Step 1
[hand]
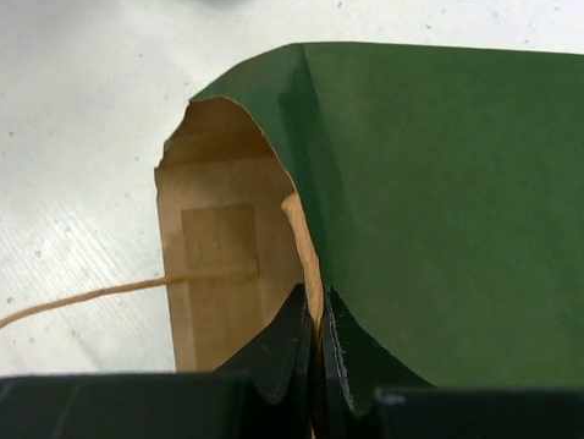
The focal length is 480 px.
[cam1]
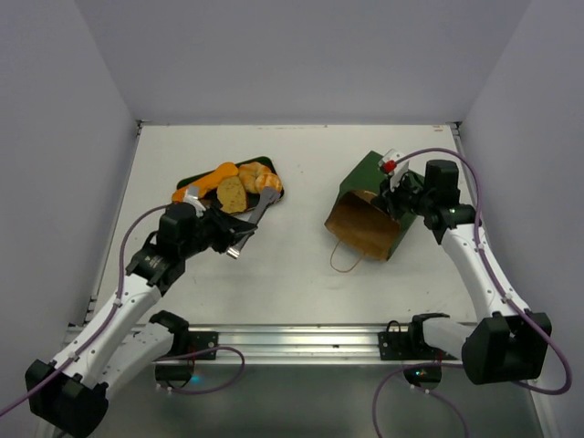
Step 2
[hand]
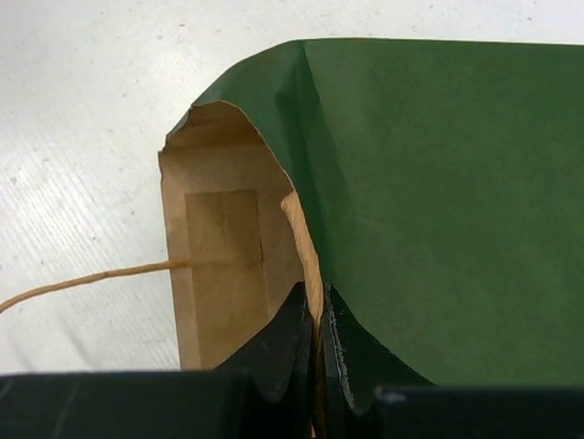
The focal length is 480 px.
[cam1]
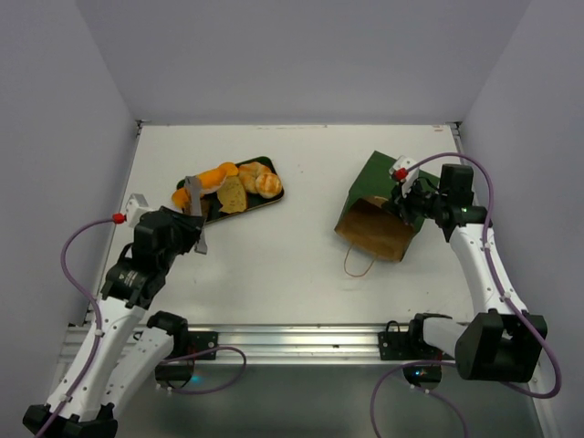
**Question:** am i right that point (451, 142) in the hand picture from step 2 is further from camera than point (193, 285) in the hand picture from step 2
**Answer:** No.

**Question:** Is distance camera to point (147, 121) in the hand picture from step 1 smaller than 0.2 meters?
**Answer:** No.

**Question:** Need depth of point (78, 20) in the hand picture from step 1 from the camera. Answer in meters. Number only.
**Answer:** 0.387

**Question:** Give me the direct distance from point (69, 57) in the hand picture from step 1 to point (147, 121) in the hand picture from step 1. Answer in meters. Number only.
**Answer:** 0.085

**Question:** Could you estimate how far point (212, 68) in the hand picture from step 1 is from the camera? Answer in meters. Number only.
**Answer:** 0.375

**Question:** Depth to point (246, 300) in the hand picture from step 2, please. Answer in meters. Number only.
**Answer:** 0.276

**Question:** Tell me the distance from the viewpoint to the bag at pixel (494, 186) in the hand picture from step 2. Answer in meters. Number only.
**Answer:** 0.203

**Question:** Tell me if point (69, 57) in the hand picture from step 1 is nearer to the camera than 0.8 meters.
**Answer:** Yes.

